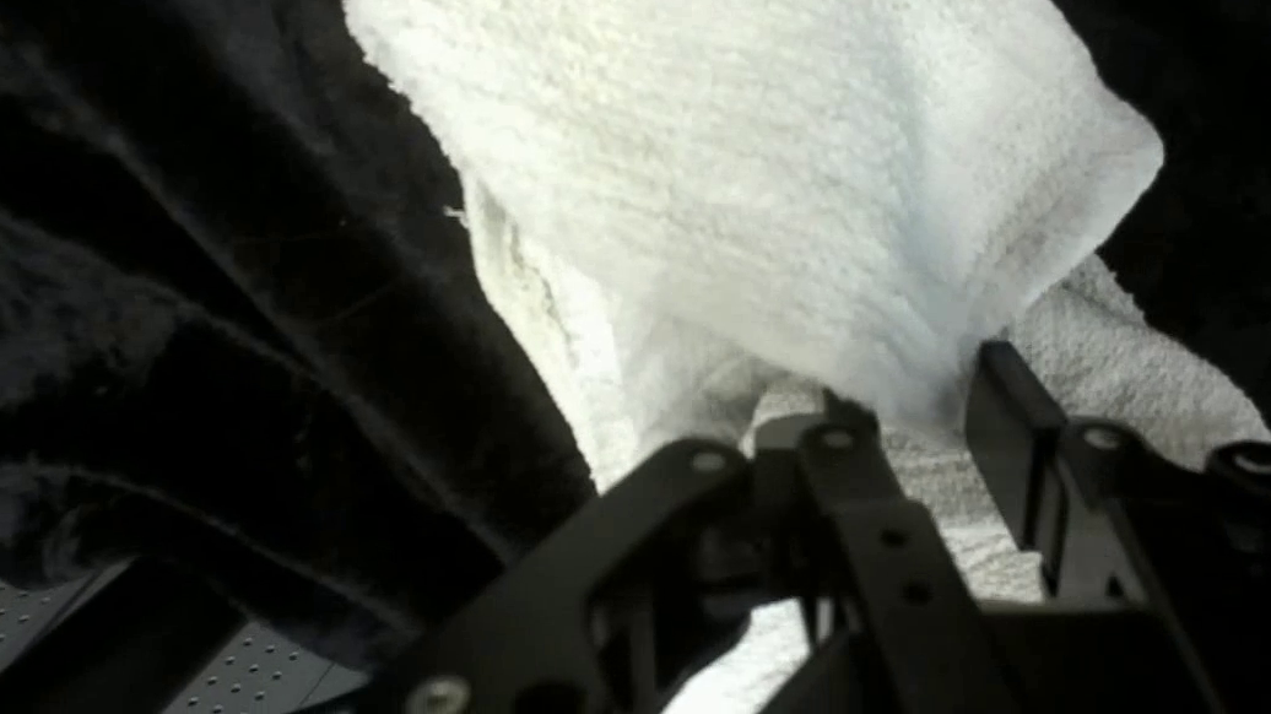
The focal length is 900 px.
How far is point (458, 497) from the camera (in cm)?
20.9
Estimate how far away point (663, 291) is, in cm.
15.5
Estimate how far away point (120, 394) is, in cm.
23.2
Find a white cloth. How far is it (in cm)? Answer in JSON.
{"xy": [796, 147], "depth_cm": 14.9}
